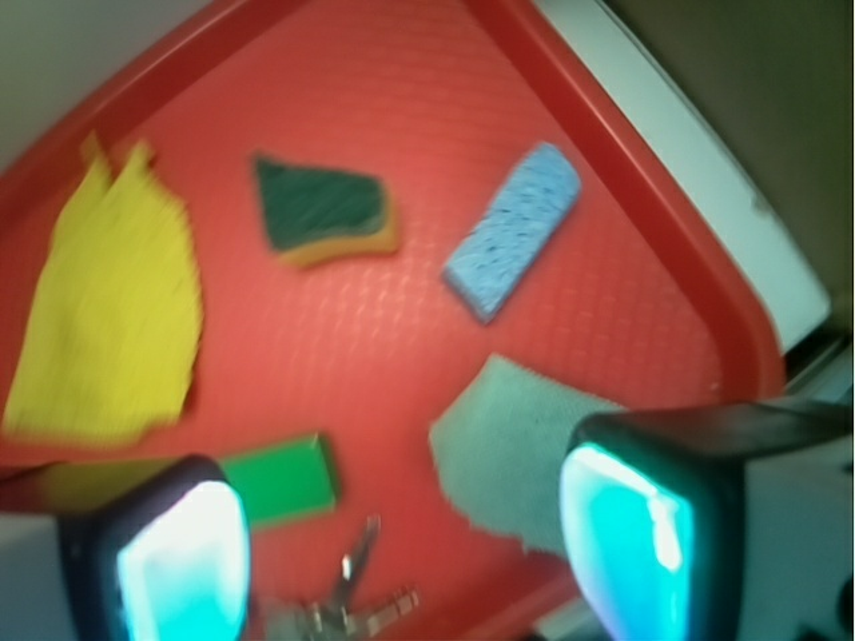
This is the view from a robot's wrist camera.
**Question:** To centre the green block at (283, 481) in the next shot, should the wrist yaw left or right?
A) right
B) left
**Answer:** B

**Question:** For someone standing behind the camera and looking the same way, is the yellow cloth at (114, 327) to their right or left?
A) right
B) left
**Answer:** B

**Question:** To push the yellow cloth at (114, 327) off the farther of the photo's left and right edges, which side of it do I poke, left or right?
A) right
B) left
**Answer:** B

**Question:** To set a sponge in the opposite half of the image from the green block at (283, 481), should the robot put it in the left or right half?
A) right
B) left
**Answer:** A

